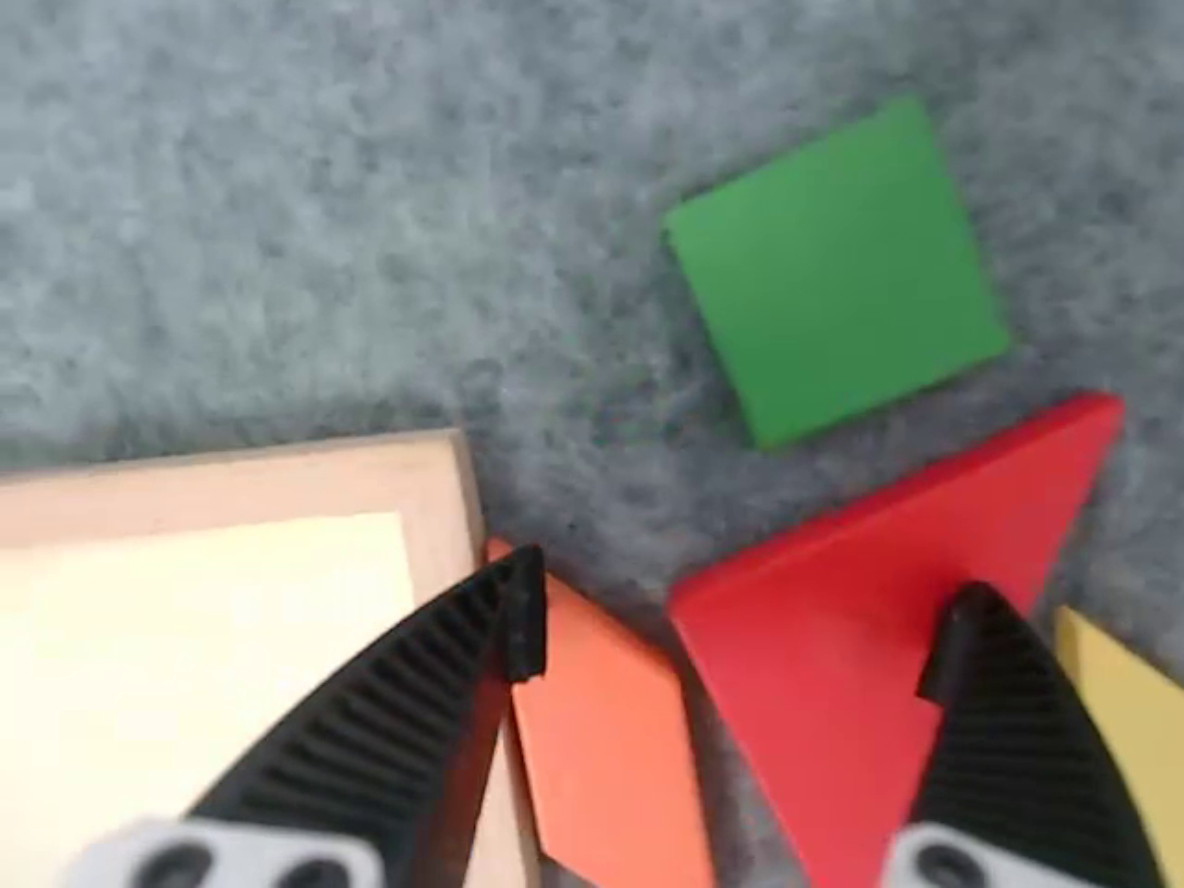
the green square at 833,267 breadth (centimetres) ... 3
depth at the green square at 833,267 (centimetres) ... 11
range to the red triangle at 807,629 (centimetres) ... 12
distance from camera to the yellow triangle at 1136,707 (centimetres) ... 12
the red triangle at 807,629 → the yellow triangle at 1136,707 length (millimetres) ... 48
